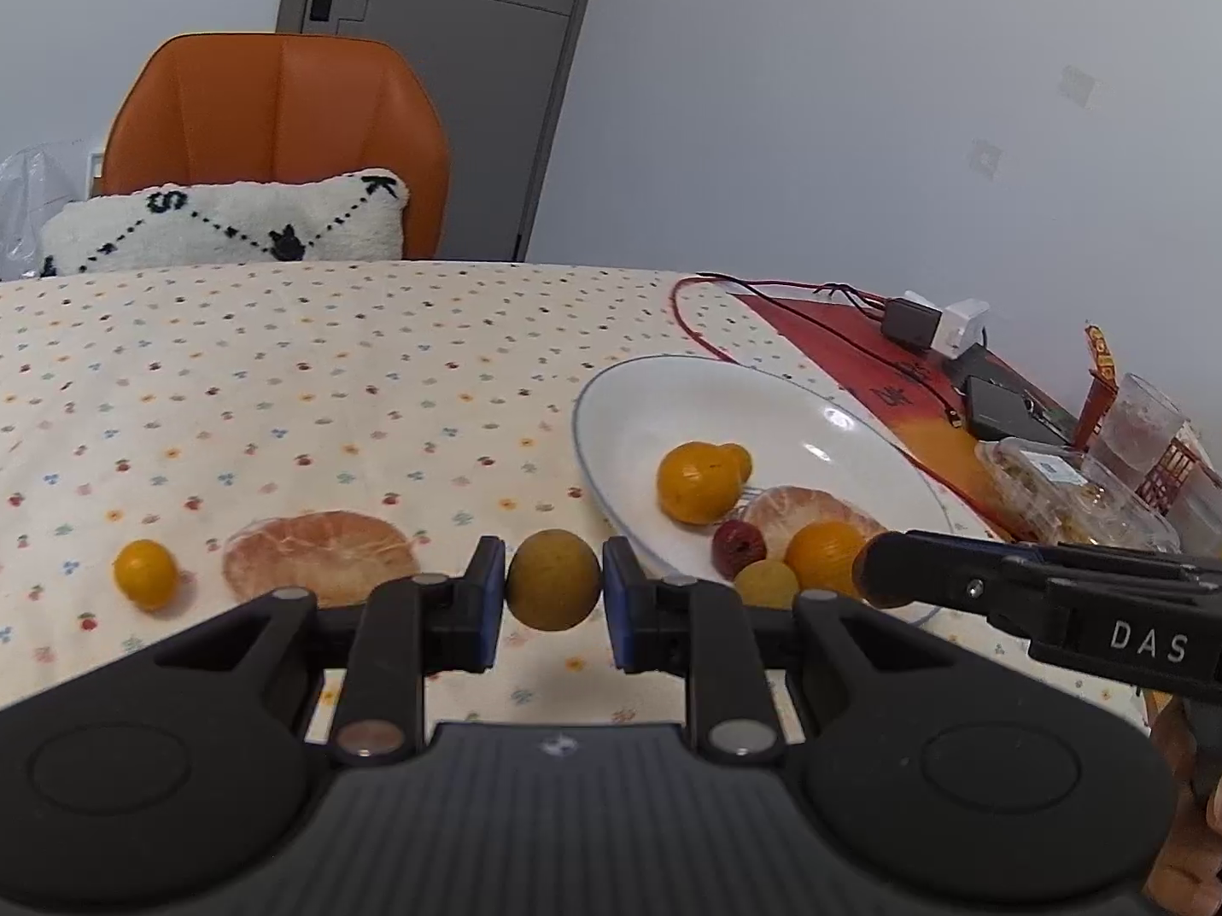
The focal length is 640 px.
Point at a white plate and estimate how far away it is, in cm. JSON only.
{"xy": [639, 406], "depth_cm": 33.7}
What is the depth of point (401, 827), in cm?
4.6
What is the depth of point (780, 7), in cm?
105.0
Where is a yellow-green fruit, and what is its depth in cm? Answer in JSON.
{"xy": [553, 587], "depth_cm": 13.1}
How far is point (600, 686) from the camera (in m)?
0.213
